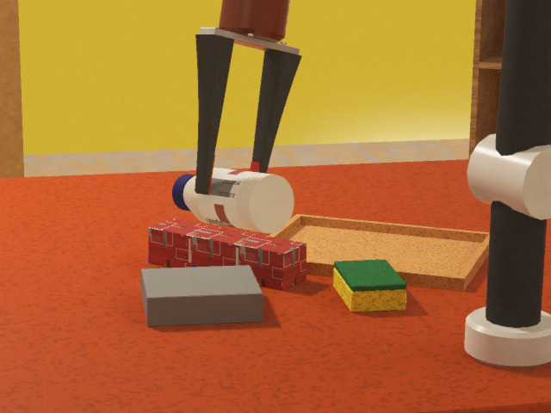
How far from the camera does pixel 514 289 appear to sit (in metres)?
1.291

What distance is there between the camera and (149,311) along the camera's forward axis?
139.0 cm

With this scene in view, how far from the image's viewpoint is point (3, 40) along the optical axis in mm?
4726

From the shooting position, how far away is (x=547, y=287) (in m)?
1.532

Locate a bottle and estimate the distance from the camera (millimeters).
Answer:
(238, 200), 1061 millimeters

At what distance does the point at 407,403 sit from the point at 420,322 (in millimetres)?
216

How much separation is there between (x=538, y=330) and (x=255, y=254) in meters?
0.355

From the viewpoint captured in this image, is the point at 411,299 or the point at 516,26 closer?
the point at 516,26

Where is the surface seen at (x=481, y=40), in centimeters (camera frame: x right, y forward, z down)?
(51.0, 346.4, -41.0)

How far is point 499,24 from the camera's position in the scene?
3647 millimetres

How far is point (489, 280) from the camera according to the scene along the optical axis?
130.8cm

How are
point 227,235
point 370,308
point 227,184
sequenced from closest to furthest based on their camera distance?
point 227,184 < point 370,308 < point 227,235

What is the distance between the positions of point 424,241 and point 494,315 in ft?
1.291

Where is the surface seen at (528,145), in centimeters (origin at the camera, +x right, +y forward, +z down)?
(22.7, 125.7, -5.4)

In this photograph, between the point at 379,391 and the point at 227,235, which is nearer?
the point at 379,391

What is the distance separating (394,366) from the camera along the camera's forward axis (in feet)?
4.250

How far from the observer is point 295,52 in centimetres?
112.6

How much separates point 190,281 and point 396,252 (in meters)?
0.311
